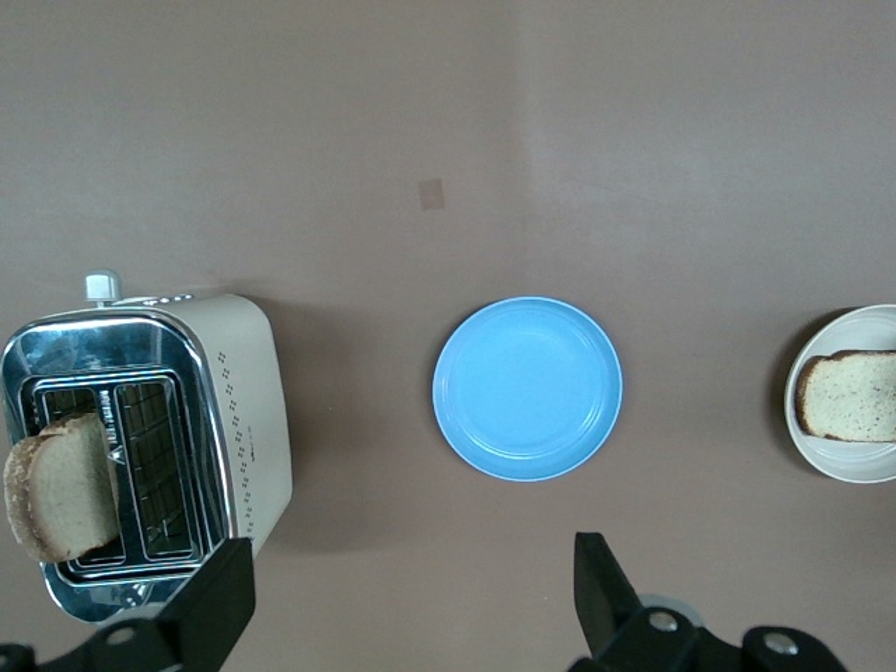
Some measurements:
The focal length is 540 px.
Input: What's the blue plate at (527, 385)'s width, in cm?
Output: My estimate is 19.9 cm.
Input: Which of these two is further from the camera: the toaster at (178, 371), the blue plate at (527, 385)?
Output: The farther one is the blue plate.
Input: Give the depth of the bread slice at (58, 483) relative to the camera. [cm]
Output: Depth: 38.0 cm.
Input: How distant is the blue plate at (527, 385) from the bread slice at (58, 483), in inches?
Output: About 16.3 in apart.
